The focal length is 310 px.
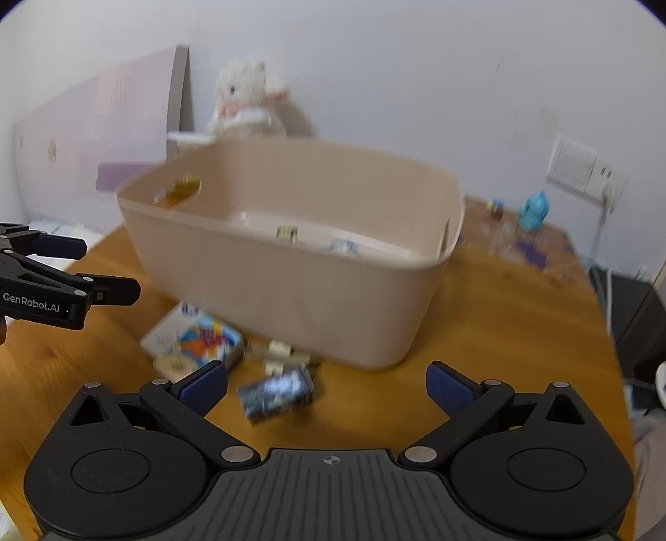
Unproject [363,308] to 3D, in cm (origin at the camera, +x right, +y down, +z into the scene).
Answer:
(2.0, 0.9, 18.8)

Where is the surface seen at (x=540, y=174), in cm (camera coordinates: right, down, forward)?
(38.5, -21.7, 44.8)

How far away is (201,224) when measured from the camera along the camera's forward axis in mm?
181

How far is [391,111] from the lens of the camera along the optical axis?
490 mm

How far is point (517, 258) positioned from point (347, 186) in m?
0.261

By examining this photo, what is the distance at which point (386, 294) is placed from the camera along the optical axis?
176 mm

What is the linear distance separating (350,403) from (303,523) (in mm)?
192

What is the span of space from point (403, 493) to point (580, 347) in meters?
0.350

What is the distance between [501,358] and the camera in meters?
0.259

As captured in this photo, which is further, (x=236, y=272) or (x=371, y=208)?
(x=371, y=208)

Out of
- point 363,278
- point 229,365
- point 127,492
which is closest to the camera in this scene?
point 127,492

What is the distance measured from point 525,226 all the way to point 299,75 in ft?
1.652

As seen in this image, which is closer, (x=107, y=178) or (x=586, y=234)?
(x=586, y=234)

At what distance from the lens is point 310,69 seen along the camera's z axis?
48.0 cm

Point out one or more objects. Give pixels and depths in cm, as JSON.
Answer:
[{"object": "small cartons", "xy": [195, 339], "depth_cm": 23.5}, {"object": "beige bin", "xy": [291, 266], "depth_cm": 18.0}]

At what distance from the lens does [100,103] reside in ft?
1.920

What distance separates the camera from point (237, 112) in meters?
0.465

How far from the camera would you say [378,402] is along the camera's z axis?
0.743 ft
